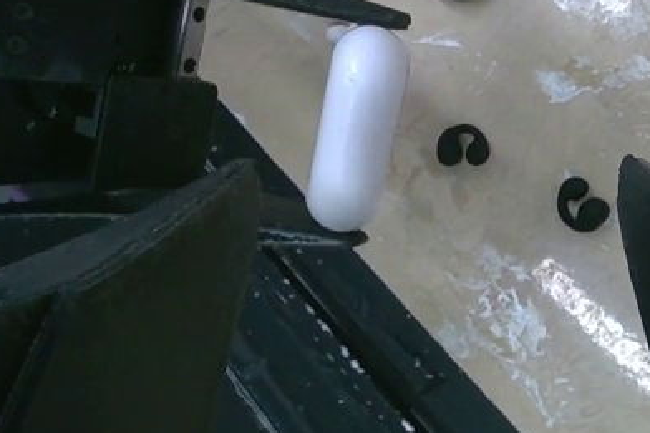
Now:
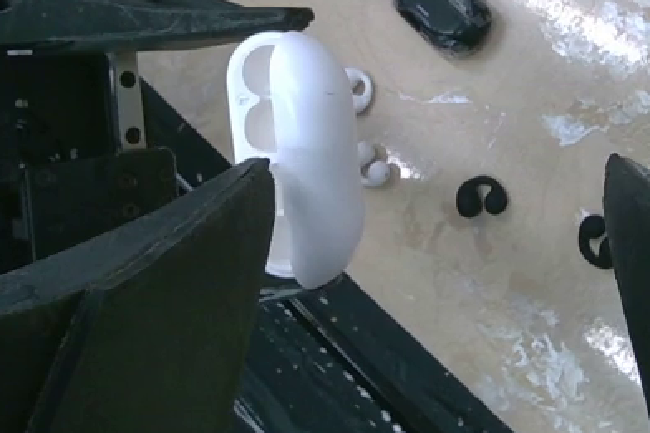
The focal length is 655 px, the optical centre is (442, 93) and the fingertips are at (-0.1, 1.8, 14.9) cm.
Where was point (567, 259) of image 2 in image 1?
[544, 218]
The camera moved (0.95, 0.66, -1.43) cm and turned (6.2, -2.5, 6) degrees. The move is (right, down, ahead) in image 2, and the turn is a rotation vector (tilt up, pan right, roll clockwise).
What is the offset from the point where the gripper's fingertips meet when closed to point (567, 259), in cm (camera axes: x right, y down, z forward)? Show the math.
In image 1: (544, 218)
Lens distortion: small
Without the rotation = (544, 218) rotated by (-6.2, 2.5, -6) degrees = (593, 281)
Shift in x = 593 - 567 = 26 px
Pixels from centre = 593 - 442 = 151 px
Depth = (focal length * move right - pixels from centre * move ahead) / shift = (655 * 0.95 - 151 * (-1.43)) / 26 = (622.25 - (-215.93)) / 26 = 838.18 / 26 = 32.2 cm
Right of the camera = (x - centre x) * depth / focal length = (567 - 442) * 32.2 / 655 = 6.1 cm
Down from the camera = (y - centre y) * depth / focal length = (259 - 93) * 32.2 / 655 = 8.2 cm
Offset = (right, down, depth) - fingertips = (6.1, 8.2, 32.2) - (-0.1, 1.8, 14.9) = (6.2, 6.4, 17.3) cm
If I closed now, would that point be between the fingertips? no
